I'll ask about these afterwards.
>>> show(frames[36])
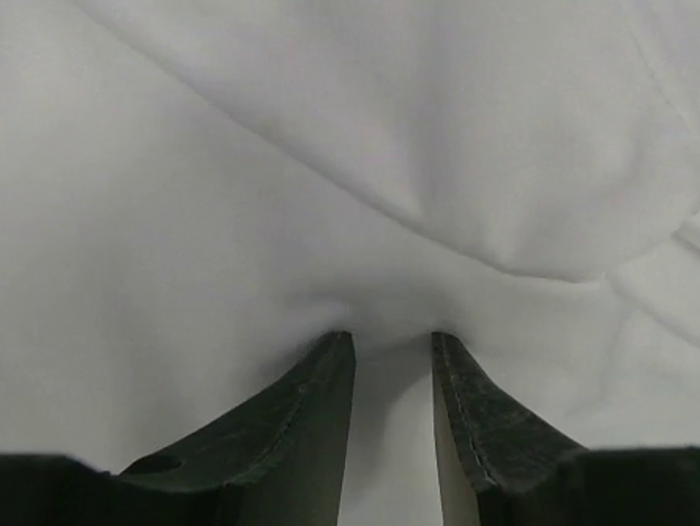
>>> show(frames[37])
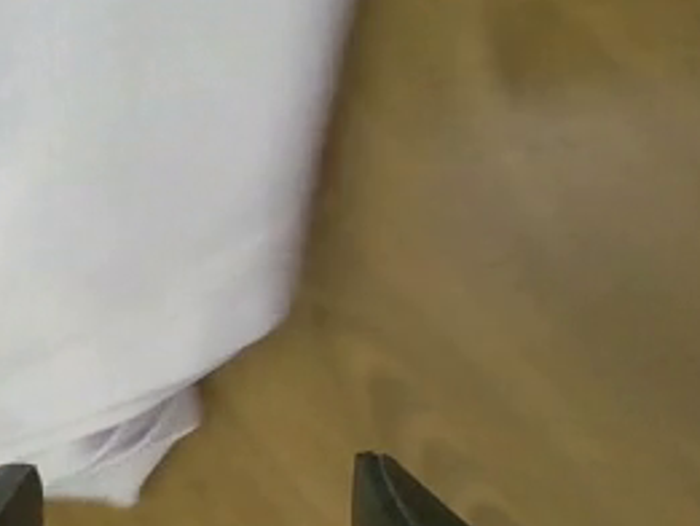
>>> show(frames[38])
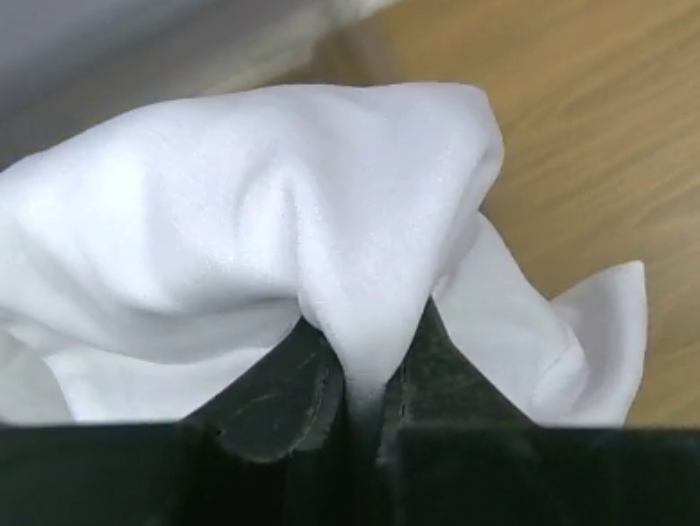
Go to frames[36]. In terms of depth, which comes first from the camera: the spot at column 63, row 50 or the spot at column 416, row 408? The spot at column 63, row 50.
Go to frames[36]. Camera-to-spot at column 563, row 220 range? Approx. 6 inches.
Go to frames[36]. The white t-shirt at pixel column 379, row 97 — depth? Approx. 5 inches.
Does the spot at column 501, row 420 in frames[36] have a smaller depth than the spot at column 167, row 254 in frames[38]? Yes.
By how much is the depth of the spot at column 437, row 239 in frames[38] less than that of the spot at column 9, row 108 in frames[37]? 4 inches.
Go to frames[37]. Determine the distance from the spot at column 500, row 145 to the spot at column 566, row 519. Approx. 4 inches.
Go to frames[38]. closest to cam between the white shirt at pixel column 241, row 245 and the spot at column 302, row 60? The white shirt at pixel column 241, row 245.
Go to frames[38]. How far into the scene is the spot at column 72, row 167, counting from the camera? Approx. 5 inches.
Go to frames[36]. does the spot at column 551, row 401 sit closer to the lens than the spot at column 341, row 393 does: No.
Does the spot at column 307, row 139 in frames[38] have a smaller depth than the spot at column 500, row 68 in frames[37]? Yes.
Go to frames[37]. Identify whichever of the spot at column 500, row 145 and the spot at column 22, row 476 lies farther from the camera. The spot at column 500, row 145.
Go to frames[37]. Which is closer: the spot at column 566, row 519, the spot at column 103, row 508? The spot at column 566, row 519.
